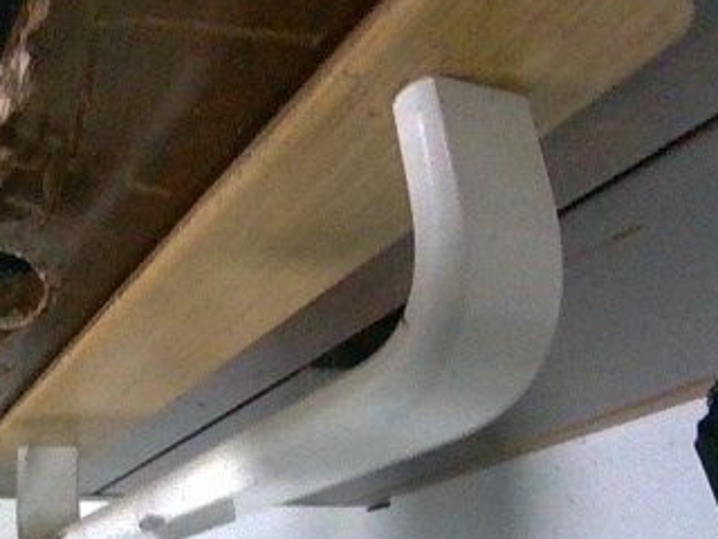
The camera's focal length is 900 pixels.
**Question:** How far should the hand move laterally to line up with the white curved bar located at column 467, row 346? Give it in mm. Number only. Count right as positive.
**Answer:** 13

